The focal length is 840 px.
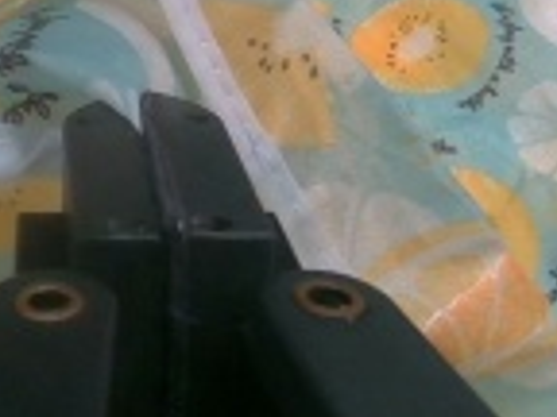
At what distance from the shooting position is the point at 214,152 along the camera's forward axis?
9.7cm

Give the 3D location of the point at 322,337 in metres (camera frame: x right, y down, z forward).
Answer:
(0.003, 0.010, 0.071)

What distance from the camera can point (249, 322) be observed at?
77 mm

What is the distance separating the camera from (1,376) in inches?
2.39

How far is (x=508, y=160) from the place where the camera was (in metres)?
0.308

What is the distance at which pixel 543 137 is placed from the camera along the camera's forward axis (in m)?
0.315

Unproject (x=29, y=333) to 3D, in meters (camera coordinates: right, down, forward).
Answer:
(-0.020, 0.010, 0.066)

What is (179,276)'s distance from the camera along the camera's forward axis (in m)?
0.080

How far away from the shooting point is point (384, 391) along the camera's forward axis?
0.066 metres

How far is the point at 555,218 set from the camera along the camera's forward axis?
0.978ft

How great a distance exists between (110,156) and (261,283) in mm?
28

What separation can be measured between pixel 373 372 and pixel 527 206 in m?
0.241

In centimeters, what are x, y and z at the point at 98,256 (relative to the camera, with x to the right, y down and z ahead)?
(-1.7, 0.5, 7.9)

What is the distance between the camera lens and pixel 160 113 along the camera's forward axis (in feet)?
0.360
